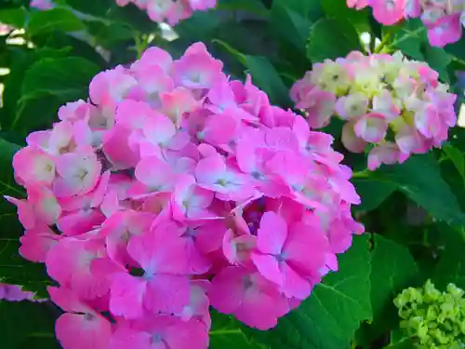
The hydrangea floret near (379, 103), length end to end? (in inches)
4.5 in.
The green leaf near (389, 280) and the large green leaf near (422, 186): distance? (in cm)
7.4 cm.
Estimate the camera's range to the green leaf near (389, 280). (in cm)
69.6 cm.
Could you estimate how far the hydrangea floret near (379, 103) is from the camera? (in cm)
65.2 cm.
